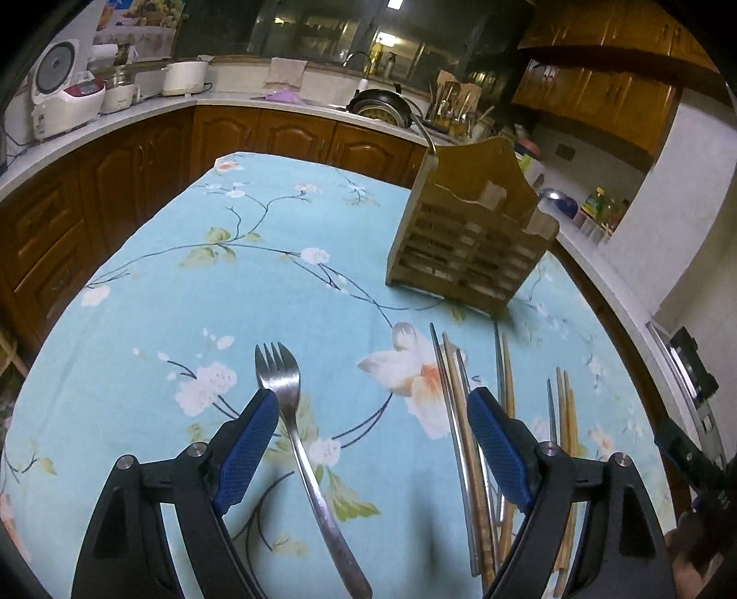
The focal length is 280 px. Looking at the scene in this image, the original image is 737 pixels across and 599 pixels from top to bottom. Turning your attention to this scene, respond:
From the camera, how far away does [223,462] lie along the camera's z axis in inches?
2.55

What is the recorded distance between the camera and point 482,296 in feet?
0.98

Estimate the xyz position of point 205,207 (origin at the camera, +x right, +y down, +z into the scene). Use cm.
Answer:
(-21.4, -13.9, 29.8)

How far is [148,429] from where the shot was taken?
0.12 metres

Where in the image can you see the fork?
[285, 385]

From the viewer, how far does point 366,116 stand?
1.06 meters

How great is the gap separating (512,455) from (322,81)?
6.058ft

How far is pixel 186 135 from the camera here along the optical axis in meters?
0.90

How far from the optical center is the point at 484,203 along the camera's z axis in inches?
10.05

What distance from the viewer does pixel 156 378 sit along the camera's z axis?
0.479 feet

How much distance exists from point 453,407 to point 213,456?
185mm

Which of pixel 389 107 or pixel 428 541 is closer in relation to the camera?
pixel 428 541

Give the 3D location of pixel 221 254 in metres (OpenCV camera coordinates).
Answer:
(-0.150, -0.061, 0.248)

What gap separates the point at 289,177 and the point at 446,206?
31.1 centimetres

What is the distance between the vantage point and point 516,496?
62 mm

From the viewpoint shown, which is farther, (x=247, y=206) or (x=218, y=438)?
(x=247, y=206)

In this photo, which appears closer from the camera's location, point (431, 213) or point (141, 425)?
point (141, 425)

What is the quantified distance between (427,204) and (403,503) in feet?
0.76
